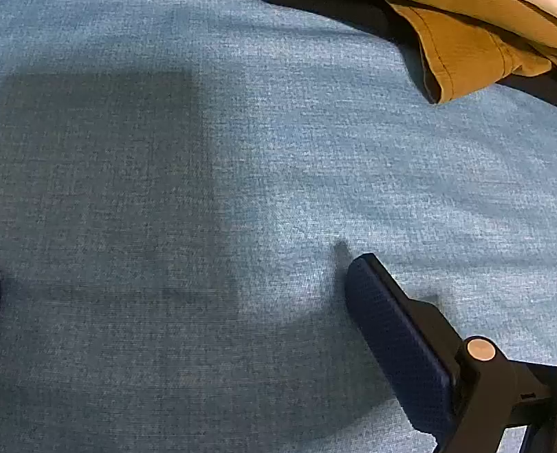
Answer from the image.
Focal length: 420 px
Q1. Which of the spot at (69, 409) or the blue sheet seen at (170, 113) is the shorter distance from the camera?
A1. The closer one is the spot at (69, 409).

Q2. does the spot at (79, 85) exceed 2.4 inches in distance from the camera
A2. yes

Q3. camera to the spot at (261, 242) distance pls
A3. 5.0 inches.

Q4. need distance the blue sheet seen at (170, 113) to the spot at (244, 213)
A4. I'd say 1.8 inches.

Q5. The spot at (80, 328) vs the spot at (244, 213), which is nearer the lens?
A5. The spot at (80, 328) is closer to the camera.

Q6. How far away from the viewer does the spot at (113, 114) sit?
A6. Looks like 5.3 inches.

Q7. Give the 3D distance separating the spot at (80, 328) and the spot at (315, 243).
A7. About 2.8 inches, straight-line.

